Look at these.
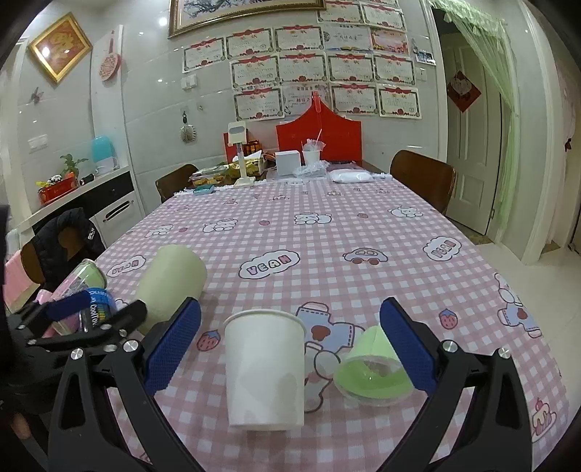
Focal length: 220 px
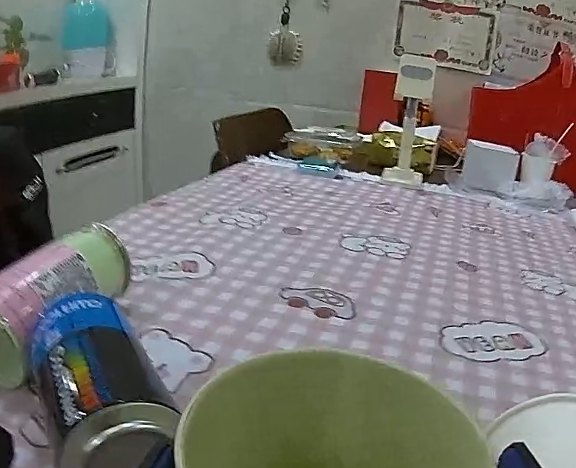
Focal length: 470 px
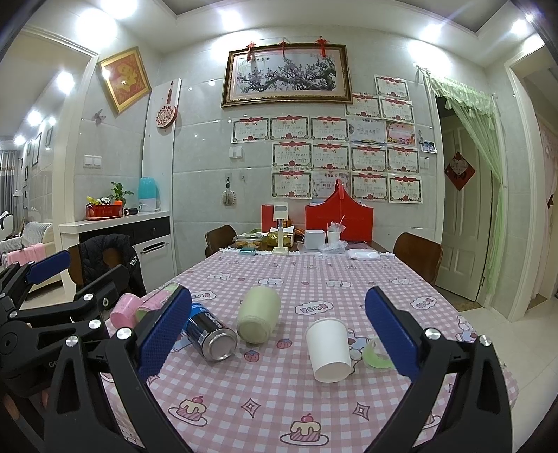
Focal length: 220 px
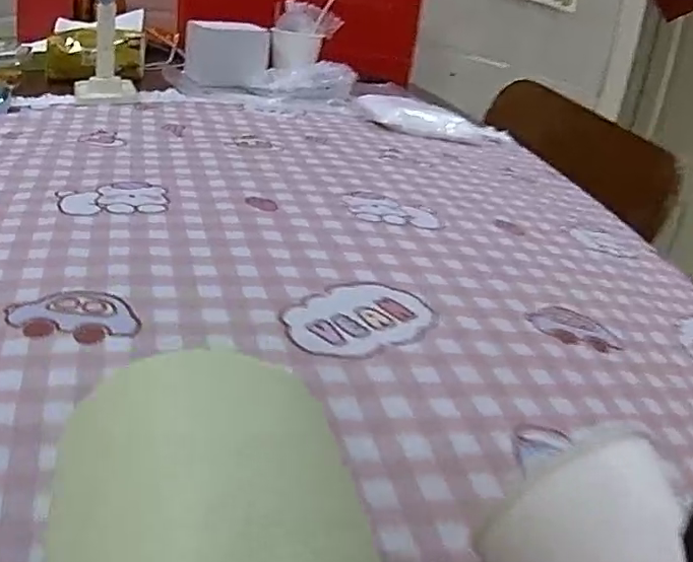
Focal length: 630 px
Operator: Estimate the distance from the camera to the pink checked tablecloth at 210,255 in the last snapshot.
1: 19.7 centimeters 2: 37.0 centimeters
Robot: 2
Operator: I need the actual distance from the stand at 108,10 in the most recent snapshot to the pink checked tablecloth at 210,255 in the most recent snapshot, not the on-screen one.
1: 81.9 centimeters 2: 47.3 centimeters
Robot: 2
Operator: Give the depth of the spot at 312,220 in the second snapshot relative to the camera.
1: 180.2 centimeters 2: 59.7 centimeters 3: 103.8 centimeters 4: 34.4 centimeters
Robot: 2
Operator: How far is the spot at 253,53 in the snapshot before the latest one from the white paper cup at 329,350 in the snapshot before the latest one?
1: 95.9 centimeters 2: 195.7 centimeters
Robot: 2
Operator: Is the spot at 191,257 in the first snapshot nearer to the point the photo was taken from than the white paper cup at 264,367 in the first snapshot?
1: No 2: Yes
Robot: 1
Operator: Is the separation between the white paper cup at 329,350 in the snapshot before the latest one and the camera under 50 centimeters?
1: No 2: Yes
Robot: 2
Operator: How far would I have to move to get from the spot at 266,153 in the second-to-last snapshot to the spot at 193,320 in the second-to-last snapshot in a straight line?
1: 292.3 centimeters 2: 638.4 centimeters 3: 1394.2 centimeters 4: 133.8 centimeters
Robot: 4
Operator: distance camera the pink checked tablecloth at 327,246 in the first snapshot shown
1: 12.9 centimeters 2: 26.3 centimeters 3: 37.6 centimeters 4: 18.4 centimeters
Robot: 3
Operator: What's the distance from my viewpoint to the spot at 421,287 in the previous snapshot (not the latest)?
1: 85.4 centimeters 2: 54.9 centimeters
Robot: 2
